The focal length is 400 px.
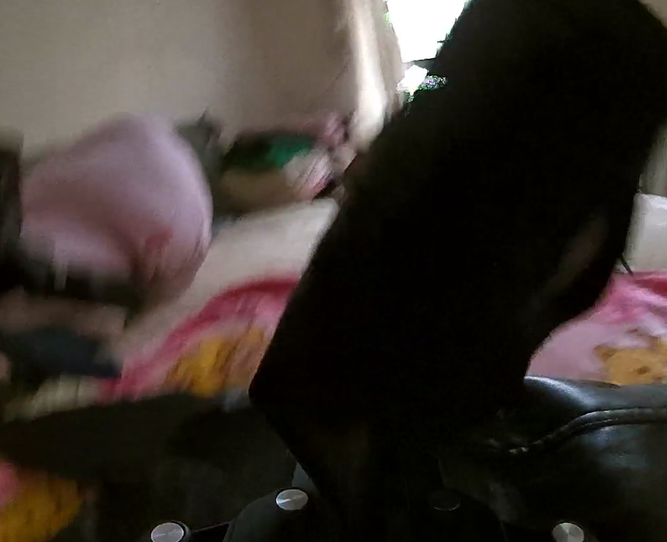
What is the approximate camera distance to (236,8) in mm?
2557

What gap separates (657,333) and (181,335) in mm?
752

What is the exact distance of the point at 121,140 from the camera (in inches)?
33.11

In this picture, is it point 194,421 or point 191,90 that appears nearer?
point 194,421

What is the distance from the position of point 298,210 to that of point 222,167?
0.602 metres

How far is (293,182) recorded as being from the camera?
6.595 feet

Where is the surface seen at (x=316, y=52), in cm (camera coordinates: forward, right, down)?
(267.0, -15.3, -162.5)

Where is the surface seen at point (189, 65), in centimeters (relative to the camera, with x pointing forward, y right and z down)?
(229.6, -96.6, -138.1)

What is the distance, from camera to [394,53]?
2.390 meters

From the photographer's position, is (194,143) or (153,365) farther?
(194,143)

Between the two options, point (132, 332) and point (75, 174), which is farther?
point (132, 332)

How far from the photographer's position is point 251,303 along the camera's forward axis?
74.9 centimetres

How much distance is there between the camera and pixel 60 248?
0.653 meters

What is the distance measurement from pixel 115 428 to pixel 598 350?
0.580 metres

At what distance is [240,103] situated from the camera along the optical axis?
2693 millimetres

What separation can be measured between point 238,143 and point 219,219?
0.483 m

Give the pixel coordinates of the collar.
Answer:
(664, 435)

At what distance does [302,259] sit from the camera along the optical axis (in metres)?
1.065

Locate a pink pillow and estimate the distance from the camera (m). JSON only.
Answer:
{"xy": [121, 206], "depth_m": 0.757}
